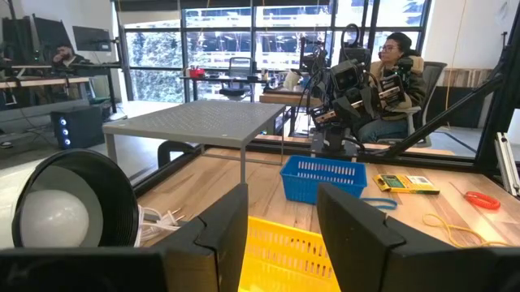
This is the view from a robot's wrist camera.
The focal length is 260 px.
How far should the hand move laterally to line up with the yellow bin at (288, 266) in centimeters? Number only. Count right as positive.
2.2
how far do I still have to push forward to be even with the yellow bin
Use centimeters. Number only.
16.3
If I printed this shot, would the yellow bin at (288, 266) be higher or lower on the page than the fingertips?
lower
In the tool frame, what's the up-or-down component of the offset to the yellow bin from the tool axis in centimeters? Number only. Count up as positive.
-19.7
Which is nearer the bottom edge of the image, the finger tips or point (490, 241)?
point (490, 241)
